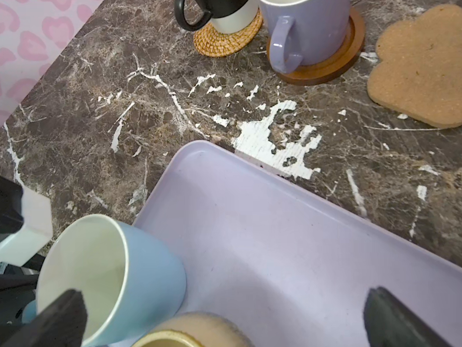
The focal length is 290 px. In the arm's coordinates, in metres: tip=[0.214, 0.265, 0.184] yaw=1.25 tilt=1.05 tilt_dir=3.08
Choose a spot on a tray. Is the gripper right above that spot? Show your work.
Tray: at (282, 238)
Spot straight below the gripper: (309, 311)
Error right in the image ~ -0.015 m
Error up in the image ~ 0.055 m
Image right, in the arm's axes = (cos(yaw), sin(yaw)) = (cos(1.25), sin(1.25)) = (0.315, 0.949)
Image up, in the arm's axes = (-sin(yaw), cos(yaw)) = (-0.949, 0.315)
Move = error right * image right + error up * image up = -0.015 * (0.315, 0.949) + 0.055 * (-0.949, 0.315) = (-0.057, 0.003) m
Goal = tip + move = (0.214, 0.265) + (-0.057, 0.003) = (0.157, 0.268) m
Length of the move = sqrt((-0.057)**2 + 0.003**2) = 0.057 m
Lined up (within 0.02 m)? 0.057 >= 0.02, so no
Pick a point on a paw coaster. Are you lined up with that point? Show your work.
Paw coaster: at (440, 57)
Spot straight below the gripper: (309, 311)
Error right in the image ~ 0.151 m
Error up in the image ~ 0.191 m
Image right, in the arm's axes = (cos(yaw), sin(yaw)) = (cos(1.25), sin(1.25)) = (0.315, 0.949)
Image up, in the arm's axes = (-sin(yaw), cos(yaw)) = (-0.949, 0.315)
Move = error right * image right + error up * image up = 0.151 * (0.315, 0.949) + 0.191 * (-0.949, 0.315) = (-0.134, 0.203) m
Goal = tip + move = (0.214, 0.265) + (-0.134, 0.203) = (0.080, 0.468) m
Length of the move = sqrt((-0.134)**2 + 0.203**2) = 0.243 m
Lined up (within 0.02 m)? 0.243 >= 0.02, so no
